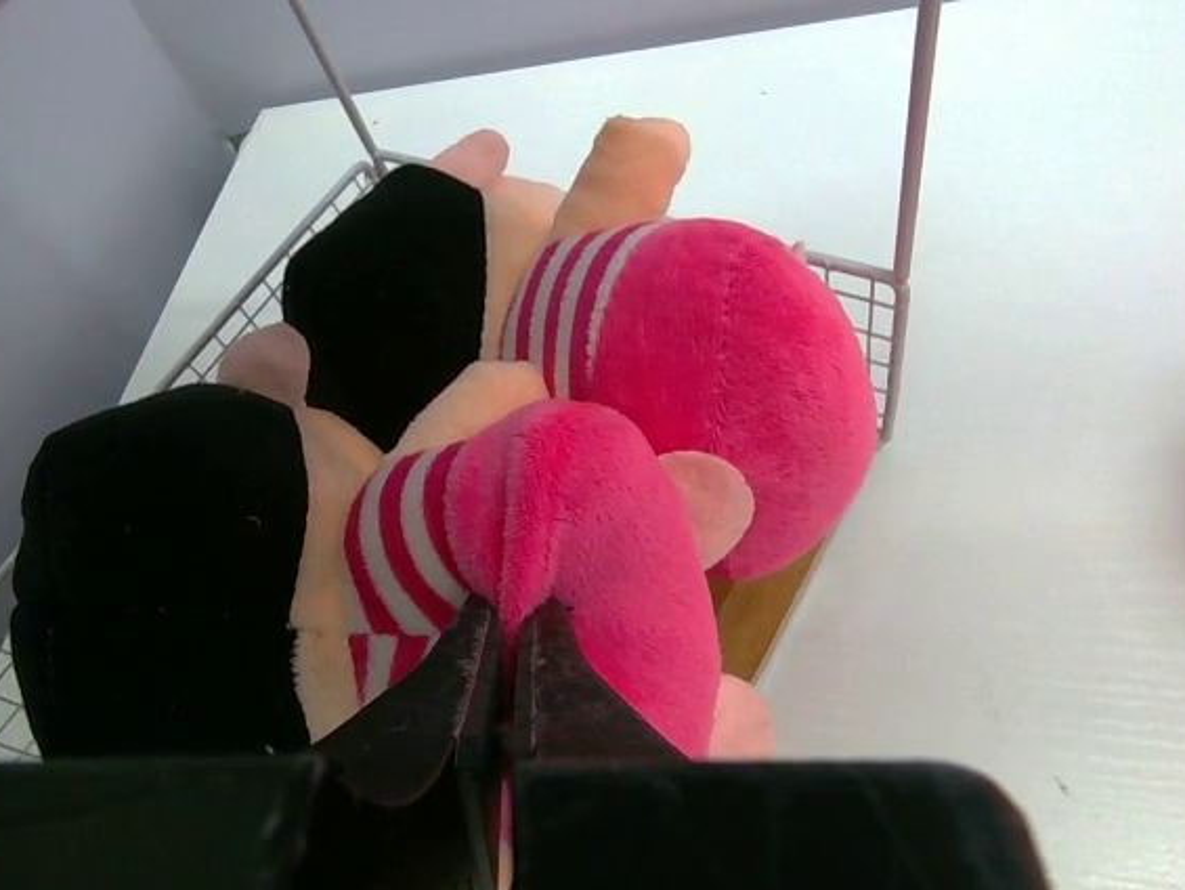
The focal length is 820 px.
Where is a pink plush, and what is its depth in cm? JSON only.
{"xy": [693, 326], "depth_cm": 17.3}
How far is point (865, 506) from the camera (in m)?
0.269
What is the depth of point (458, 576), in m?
0.144
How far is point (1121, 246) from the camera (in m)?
0.291
